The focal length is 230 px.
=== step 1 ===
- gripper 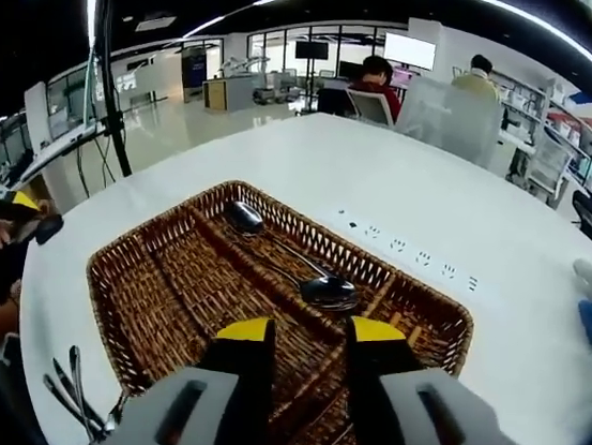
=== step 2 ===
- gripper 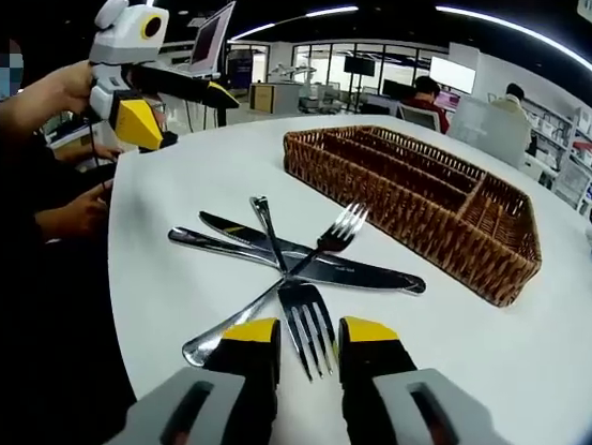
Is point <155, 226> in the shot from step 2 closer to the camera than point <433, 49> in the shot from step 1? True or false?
true
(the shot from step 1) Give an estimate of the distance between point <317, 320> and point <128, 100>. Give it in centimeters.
647.6
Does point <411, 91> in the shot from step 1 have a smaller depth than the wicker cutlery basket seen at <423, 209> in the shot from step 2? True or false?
false
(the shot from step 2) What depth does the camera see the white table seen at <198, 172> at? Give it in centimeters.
31.4
